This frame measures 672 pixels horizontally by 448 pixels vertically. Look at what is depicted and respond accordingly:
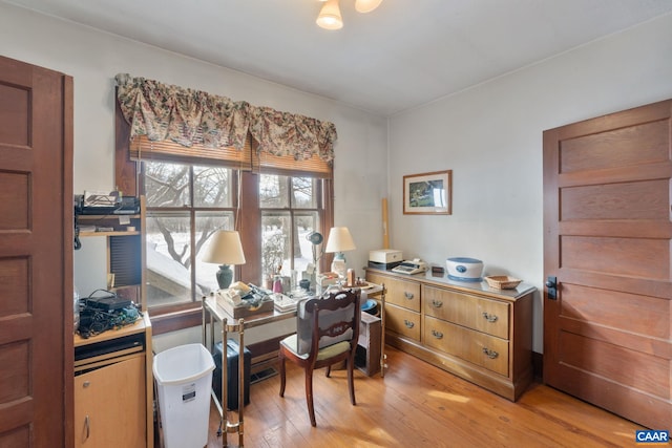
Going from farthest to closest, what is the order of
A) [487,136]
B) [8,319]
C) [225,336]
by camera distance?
[487,136], [225,336], [8,319]

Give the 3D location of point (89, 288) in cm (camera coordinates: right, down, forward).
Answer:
(-163, 43, 191)

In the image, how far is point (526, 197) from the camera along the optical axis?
8.34 feet

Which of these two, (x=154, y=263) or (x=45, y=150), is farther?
(x=154, y=263)

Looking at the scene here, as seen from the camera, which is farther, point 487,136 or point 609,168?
point 487,136

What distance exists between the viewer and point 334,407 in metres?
2.11

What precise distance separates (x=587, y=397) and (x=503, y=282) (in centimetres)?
98

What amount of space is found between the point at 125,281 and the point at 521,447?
270 centimetres

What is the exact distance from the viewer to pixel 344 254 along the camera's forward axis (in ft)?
11.1

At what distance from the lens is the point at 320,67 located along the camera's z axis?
2.49 metres

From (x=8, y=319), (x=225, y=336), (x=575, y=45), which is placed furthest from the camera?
(x=575, y=45)

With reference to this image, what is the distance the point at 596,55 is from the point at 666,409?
8.07 ft

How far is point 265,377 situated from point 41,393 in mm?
1608

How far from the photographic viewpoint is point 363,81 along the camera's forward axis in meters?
2.75

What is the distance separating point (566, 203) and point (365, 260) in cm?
203

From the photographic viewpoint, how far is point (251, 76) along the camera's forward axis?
2604mm

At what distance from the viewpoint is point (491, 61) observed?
2422mm

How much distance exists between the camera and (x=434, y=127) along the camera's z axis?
127 inches

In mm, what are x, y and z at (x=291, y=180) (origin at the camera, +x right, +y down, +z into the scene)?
(-457, -441, 2953)

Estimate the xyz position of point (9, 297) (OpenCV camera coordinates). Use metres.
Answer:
(-1.25, 0.28, 1.11)

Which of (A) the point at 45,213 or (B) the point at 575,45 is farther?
(B) the point at 575,45

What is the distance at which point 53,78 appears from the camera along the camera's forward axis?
46.6 inches

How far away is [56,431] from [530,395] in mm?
2936
